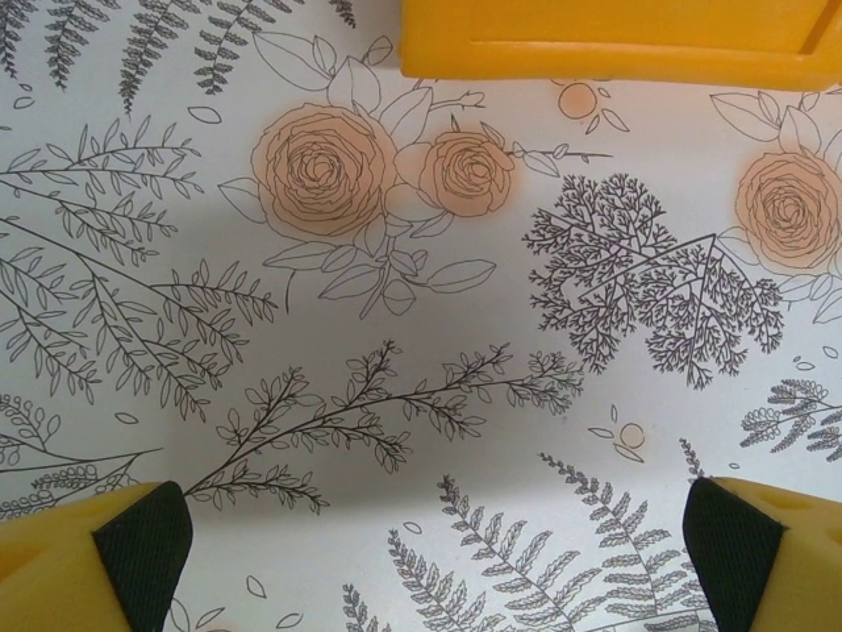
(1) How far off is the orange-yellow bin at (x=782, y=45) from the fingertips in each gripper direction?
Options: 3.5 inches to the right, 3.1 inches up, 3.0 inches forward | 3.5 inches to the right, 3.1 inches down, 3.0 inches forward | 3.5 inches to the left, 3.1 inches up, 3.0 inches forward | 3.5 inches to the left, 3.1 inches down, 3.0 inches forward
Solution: 3.5 inches to the right, 3.1 inches up, 3.0 inches forward
